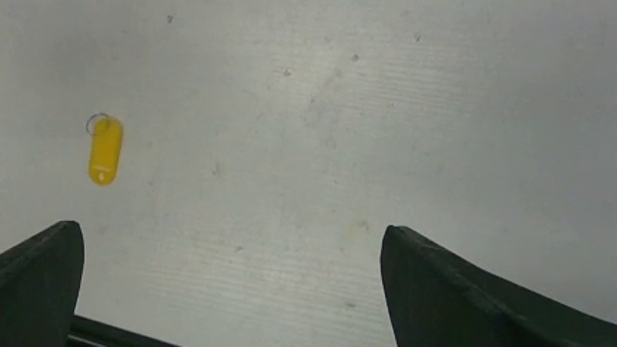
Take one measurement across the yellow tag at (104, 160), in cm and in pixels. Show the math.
Actual span: about 4.9 cm
Edges: (102, 184), (109, 116)
Span in pixels = sqrt((109 - 102)^2 + (184 - 116)^2) = 68 px
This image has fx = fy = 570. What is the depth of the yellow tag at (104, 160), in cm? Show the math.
Distance from the camera = focal length * actual span / span in pixels = 570 * 4.9 / 68 = 41.1 cm
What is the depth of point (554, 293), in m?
0.304
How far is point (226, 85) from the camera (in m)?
0.372
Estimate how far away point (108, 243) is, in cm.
40.5
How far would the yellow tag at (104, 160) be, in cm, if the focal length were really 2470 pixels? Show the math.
Distance from the camera = focal length * actual span / span in pixels = 2470 * 4.9 / 68 = 178.0 cm
